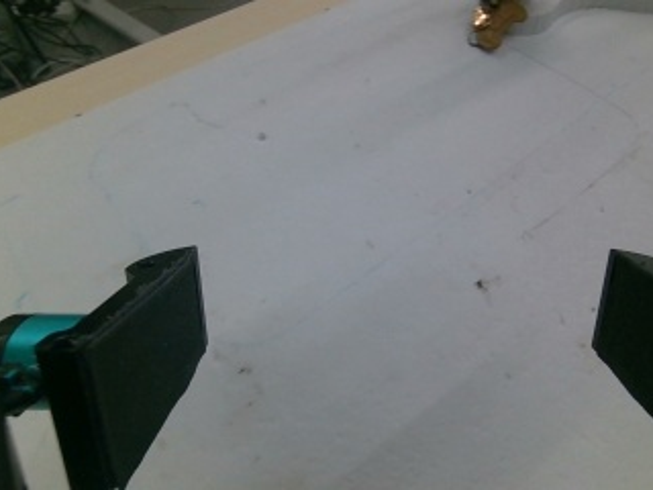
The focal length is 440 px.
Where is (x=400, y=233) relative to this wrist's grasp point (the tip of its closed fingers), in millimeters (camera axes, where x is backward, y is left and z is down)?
(-115, -22, -13)

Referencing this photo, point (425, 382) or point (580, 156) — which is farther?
point (580, 156)

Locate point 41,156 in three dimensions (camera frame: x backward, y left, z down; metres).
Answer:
(-0.275, 0.170, -0.053)

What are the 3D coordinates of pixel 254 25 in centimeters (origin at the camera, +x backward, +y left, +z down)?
(-37.9, 6.1, -18.6)

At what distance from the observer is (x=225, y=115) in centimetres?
28.7

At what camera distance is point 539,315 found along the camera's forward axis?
0.646 ft

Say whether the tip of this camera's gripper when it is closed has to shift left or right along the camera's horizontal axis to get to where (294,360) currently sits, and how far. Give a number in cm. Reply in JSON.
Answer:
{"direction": "left", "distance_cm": 3.0}

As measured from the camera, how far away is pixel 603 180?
239mm

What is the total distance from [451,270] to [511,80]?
16.0 centimetres

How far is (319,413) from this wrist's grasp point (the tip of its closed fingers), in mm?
93

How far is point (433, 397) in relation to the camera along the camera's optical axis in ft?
0.593

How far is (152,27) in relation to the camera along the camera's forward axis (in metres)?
1.525

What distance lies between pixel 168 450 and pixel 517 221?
19.4 centimetres

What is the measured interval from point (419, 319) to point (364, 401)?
4.5cm

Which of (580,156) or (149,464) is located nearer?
(149,464)

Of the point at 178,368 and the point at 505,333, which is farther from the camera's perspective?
the point at 505,333

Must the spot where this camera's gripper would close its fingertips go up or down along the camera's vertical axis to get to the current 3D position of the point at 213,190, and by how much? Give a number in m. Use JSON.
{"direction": "up", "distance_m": 0.038}

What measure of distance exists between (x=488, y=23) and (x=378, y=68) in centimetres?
8.8

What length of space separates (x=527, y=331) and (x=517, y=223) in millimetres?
61

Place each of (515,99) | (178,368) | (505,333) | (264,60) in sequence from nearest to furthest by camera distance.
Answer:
(178,368) → (505,333) → (515,99) → (264,60)

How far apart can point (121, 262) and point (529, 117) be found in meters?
0.251

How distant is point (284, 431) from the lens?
0.582 ft

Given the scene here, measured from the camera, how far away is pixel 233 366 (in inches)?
7.63

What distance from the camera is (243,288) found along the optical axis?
21.5cm

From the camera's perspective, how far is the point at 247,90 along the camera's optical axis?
29.9cm

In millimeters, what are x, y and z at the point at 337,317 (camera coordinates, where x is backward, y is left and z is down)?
(-203, -6, 33)

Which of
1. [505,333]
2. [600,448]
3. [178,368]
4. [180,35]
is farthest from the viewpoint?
[180,35]
